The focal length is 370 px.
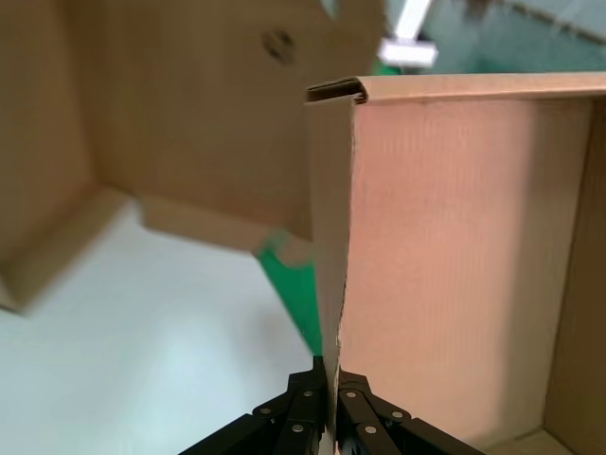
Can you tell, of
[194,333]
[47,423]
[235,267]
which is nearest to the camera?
[47,423]

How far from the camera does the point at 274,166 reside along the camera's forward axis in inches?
14.12

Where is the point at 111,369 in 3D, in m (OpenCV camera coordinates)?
(-0.157, 0.113, 0.298)

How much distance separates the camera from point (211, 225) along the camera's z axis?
0.414 m

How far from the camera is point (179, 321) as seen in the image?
0.340m

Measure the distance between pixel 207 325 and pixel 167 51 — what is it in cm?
23.8

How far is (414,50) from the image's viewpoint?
2862 mm

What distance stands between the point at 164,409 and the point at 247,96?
26.0cm

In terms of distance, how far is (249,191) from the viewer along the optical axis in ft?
1.254

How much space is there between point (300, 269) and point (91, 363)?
21.7 cm

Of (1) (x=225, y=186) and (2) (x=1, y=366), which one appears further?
(1) (x=225, y=186)

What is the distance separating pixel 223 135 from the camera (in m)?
0.341

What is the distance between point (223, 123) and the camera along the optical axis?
0.333m

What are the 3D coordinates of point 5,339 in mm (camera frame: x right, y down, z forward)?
(-240, 88, 293)

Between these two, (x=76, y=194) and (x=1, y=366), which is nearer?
(x=1, y=366)

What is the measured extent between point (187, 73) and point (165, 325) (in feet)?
0.722

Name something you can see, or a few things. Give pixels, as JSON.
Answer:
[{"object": "thin cardboard wall", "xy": [330, 245]}]

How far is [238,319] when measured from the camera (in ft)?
1.167
